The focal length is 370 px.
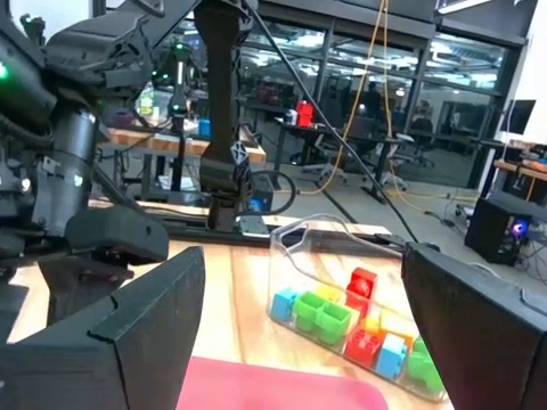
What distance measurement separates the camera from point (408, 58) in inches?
186.48

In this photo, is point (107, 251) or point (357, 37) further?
point (357, 37)

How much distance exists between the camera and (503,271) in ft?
9.716

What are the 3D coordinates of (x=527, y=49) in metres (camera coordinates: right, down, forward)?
(3.063, -1.878, 4.402)

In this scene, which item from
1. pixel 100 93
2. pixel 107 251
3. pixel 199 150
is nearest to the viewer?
pixel 107 251

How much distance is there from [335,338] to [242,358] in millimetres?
108

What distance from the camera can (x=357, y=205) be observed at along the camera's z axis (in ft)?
12.812

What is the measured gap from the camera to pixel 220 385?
303mm

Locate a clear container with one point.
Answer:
(353, 319)

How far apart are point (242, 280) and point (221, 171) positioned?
7.01 inches

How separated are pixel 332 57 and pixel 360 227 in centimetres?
429.5

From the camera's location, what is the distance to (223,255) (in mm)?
618

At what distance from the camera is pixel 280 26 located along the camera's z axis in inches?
180.49

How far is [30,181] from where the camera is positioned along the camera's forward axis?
23.9 centimetres

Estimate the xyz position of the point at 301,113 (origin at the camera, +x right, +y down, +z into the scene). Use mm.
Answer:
(304, -998, 4038)

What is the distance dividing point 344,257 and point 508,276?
2.808 meters

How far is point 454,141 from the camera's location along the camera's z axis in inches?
201.11

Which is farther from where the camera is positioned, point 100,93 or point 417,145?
point 417,145
